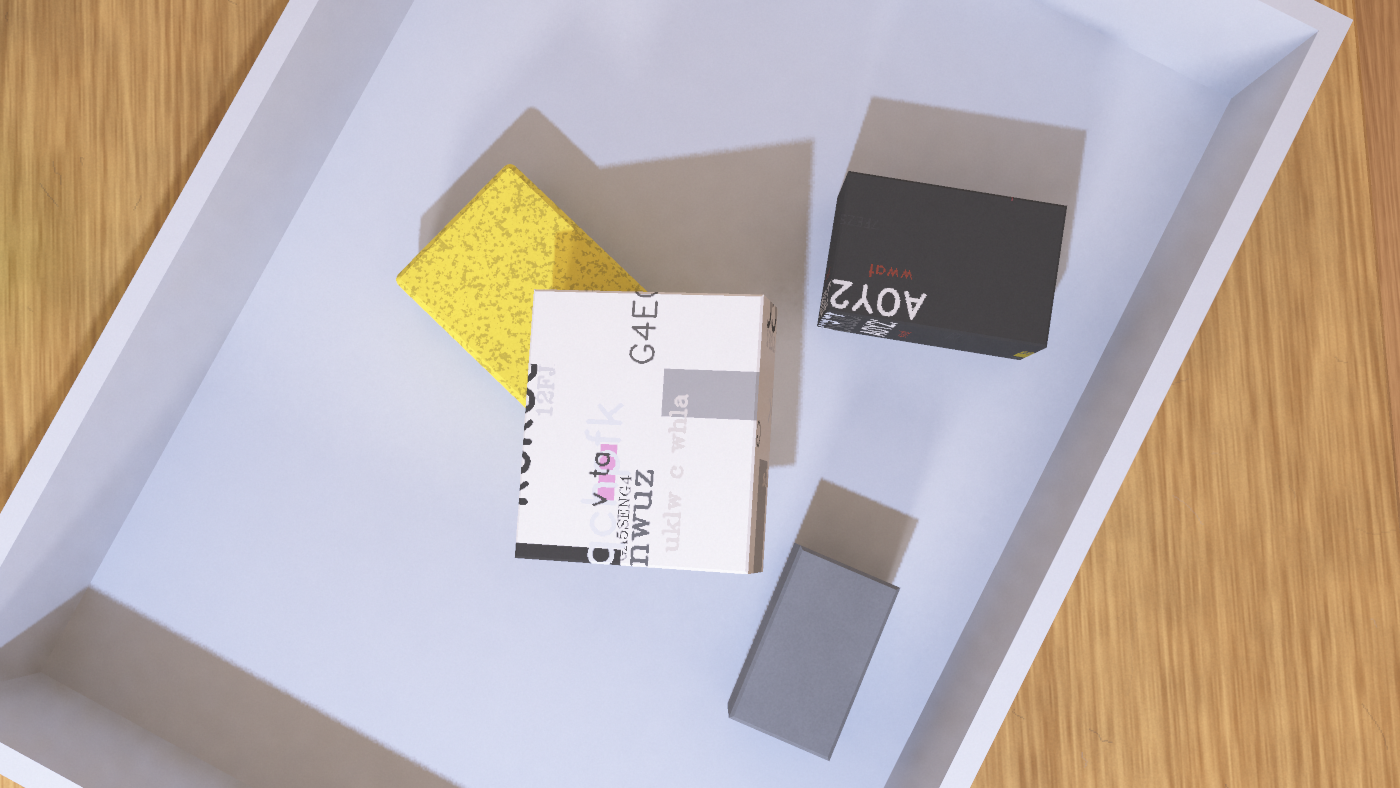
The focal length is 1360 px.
**Can you tell how far the box at <942, 266> is from the camera in millimetres?**
About 454 mm

**Tell me the distance from the viewpoint to the block at <811, 651>. (Unit: millimetres)**
About 450 mm

**Say which is more distant from the camera: the surface at <430, 342> or the surface at <742, 420>.**
The surface at <430, 342>

**how far the surface at <742, 420> from the box at <942, 266>
(Unit: millimetres)**
About 93 mm

**What depth does the camera see the surface at <1191, 741> at in millimetres?**
About 484 mm

**how far the surface at <796, 713> from the block at <811, 651>
(Unit: millimetres)**
About 21 mm

